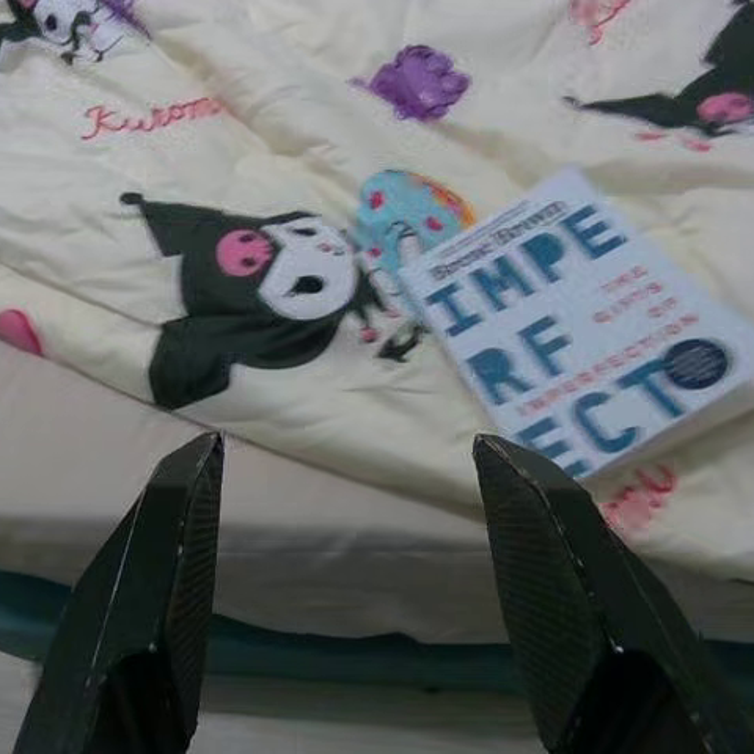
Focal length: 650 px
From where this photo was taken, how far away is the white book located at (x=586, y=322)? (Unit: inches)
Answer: 15.5 inches
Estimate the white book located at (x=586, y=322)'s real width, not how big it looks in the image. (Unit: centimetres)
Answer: 14.4 centimetres
